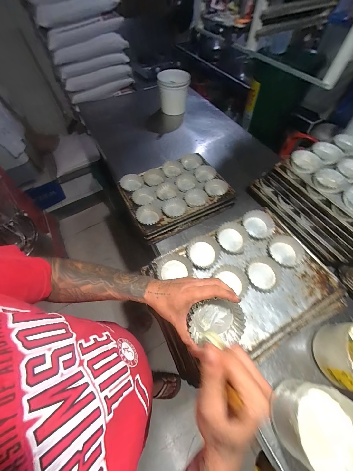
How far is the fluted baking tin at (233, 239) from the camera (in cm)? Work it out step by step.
Edge pixels: (232, 221), (232, 253)
Actual span ≈ 10.2 cm
Span in pixels = 253 − 221 = 32 px
Focal length ≈ 190 px
Depth = focal length × actual span ÷ span in pixels = 190 × 10.2 ÷ 32 = 60.6 cm
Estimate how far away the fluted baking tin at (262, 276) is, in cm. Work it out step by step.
Edge pixels: (264, 256), (264, 292)
Actual span ≈ 10.3 cm
Span in pixels = 292 − 256 = 36 px
Depth = focal length × actual span ÷ span in pixels = 190 × 10.3 ÷ 36 = 54.4 cm
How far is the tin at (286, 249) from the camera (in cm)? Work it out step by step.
Edge pixels: (267, 251), (304, 251)
Actual span ≈ 11.2 cm
Span in pixels = 304 − 267 = 37 px
Depth = focal length × actual span ÷ span in pixels = 190 × 11.2 ÷ 37 = 57.5 cm
